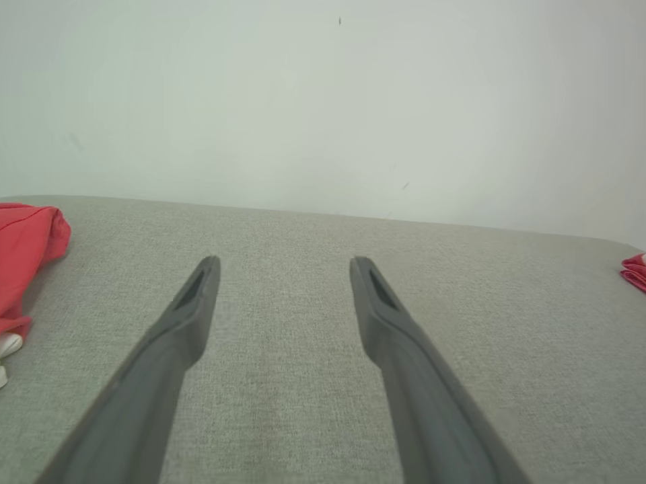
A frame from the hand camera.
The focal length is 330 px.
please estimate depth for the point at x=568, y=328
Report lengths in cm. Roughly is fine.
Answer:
It's 31 centimetres away.
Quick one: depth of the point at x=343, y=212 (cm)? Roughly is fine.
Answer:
Roughly 62 centimetres.
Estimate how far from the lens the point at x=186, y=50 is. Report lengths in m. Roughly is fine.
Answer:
0.43 metres or so.
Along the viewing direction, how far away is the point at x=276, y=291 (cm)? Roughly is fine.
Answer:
Depth: 26 centimetres.
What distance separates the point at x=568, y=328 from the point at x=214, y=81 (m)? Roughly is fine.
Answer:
Somewhere around 0.51 metres.
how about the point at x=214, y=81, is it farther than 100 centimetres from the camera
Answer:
no
